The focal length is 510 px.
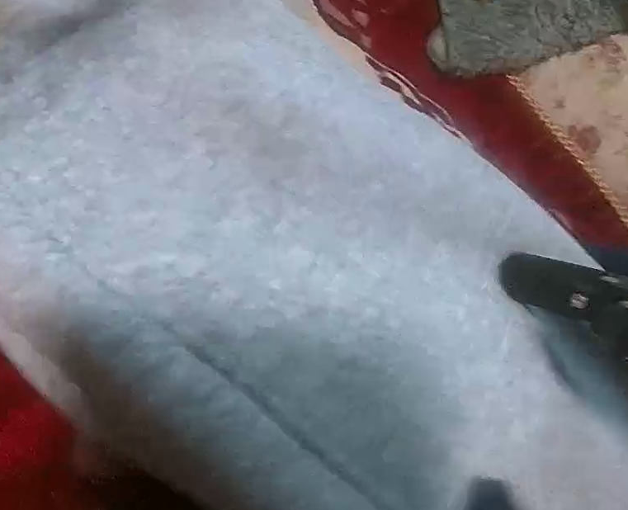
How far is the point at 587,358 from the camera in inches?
6.66

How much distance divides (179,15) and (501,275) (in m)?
0.142

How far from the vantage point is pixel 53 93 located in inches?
4.86

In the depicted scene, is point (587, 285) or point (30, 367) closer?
point (30, 367)

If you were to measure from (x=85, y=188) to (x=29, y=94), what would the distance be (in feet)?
0.116

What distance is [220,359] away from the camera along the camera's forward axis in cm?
10.9

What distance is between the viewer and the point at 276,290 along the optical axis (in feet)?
0.425

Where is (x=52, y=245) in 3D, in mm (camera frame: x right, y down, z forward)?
(-60, -5, 107)

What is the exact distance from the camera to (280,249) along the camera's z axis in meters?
0.138

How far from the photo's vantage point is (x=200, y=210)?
0.132m

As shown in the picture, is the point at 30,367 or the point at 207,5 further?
the point at 207,5

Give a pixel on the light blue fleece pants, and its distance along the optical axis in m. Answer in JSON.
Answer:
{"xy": [230, 265], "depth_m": 0.127}

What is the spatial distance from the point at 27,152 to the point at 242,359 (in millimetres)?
78

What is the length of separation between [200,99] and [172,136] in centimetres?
1.6

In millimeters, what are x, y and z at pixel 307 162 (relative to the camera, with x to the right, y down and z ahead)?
(-2, -28, 154)

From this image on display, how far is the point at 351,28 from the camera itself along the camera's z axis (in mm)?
392

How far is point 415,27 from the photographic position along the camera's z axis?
0.411 meters

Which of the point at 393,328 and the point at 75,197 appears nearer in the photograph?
the point at 75,197
